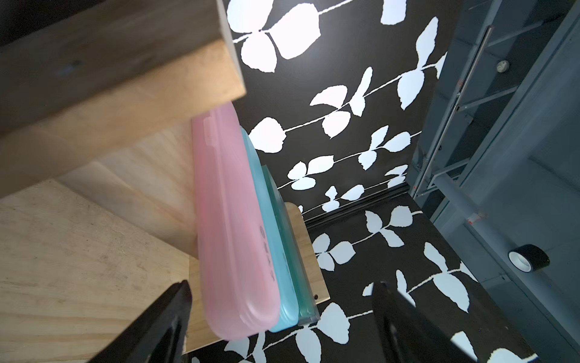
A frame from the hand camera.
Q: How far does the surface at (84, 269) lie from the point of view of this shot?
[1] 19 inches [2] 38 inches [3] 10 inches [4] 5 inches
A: 3
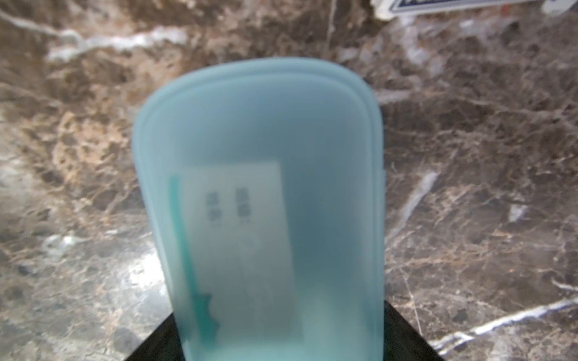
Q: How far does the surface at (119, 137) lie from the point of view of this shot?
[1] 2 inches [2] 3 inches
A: 2
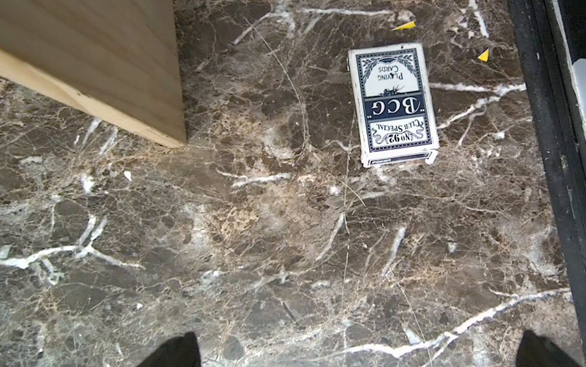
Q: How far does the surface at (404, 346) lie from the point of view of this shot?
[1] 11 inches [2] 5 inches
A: 1
